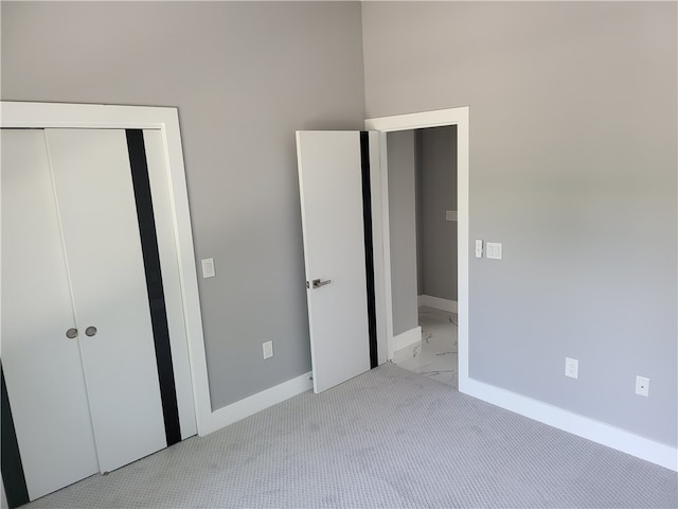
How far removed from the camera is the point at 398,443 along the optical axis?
276 centimetres

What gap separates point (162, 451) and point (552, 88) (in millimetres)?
3141

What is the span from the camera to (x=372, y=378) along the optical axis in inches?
143

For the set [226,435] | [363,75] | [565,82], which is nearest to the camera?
[565,82]

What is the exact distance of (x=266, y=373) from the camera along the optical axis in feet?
10.6

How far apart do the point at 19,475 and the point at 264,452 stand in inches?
49.9

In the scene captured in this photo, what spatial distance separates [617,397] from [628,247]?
86 cm

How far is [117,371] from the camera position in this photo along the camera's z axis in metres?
2.59

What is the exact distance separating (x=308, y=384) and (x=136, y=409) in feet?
4.11

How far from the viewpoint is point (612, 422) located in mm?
2600

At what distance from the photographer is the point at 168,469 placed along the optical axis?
2625 millimetres

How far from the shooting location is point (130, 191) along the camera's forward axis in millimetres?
2518

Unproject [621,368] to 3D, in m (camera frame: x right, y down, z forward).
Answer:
(1.56, 0.63, 2.52)

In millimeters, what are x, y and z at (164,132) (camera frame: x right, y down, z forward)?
(-981, -689, 2557)

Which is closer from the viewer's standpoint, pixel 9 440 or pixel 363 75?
pixel 9 440

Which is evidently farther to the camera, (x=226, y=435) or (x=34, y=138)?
(x=226, y=435)

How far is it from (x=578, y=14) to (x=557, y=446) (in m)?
2.40

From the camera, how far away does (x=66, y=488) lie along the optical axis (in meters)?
2.51

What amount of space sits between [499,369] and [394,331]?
1180mm

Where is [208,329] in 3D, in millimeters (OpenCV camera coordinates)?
(-832, 475, 2887)

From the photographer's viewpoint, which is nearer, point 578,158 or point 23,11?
point 23,11

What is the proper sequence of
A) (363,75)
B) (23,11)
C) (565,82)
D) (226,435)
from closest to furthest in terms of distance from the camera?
(23,11) < (565,82) < (226,435) < (363,75)

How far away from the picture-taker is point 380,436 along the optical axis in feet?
9.32
